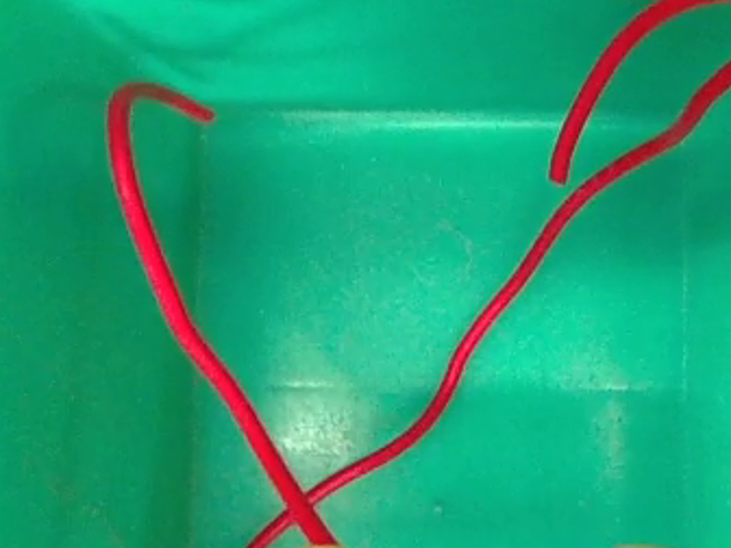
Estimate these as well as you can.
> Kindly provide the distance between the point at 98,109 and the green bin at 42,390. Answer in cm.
approximately 4.3 centimetres
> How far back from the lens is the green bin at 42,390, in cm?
approximately 12.1 centimetres
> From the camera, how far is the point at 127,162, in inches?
approximately 5.5 inches
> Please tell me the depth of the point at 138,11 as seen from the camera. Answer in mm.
approximately 124 millimetres
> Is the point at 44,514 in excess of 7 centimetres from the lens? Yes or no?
yes
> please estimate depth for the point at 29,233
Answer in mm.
approximately 118 millimetres
